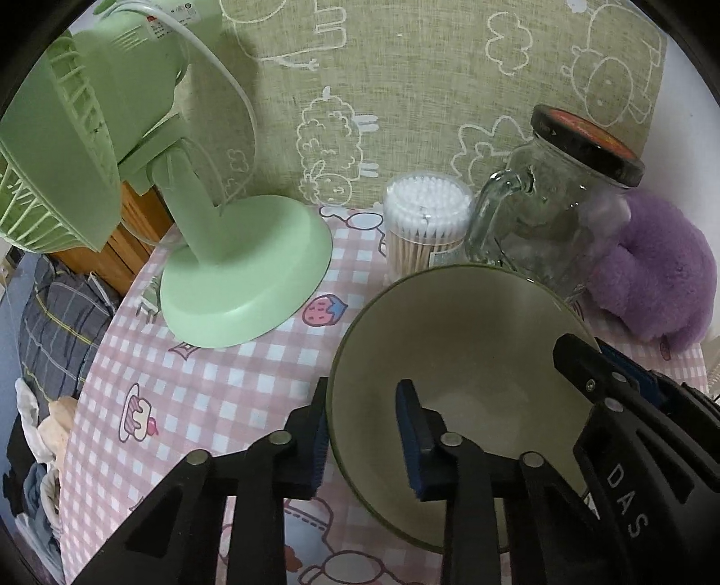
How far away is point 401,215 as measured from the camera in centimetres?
15.2

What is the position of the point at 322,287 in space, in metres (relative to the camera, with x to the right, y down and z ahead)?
(-0.031, -0.021, 0.211)

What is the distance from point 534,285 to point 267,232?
0.203 metres

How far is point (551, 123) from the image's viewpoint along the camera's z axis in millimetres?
85

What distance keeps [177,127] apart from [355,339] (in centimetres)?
16.7

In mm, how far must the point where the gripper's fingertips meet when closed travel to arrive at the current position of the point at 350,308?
80

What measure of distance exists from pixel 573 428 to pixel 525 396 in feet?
0.109

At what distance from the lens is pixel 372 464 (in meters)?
0.094

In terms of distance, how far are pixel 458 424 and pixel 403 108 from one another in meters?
0.224

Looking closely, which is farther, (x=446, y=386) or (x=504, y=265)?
(x=504, y=265)

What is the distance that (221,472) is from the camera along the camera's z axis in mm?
63

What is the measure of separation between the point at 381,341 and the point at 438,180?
113 mm

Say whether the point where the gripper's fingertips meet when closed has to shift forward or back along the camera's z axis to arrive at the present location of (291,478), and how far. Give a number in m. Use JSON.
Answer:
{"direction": "back", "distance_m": 0.066}

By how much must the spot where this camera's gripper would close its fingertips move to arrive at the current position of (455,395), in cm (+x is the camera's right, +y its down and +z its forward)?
(4.8, 0.8, 0.5)

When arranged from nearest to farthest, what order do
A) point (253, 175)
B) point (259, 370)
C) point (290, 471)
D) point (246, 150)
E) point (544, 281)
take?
point (290, 471)
point (544, 281)
point (259, 370)
point (246, 150)
point (253, 175)

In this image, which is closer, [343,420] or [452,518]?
[452,518]

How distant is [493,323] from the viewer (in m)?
0.130

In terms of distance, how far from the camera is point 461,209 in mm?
145

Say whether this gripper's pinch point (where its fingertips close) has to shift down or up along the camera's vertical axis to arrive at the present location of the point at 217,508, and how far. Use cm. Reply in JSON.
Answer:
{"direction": "down", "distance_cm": 2.0}

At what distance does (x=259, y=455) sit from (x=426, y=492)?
1.83 inches

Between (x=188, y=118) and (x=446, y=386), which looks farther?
(x=188, y=118)

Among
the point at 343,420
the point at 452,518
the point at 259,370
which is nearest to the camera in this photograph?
the point at 452,518

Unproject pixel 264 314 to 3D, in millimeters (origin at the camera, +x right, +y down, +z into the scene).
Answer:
(-71, 0, 191)

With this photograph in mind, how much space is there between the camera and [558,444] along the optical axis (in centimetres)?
9.4

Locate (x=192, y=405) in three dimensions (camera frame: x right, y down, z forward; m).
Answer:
(-0.123, 0.066, 0.165)

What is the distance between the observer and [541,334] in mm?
120

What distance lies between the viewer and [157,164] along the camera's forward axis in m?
0.116
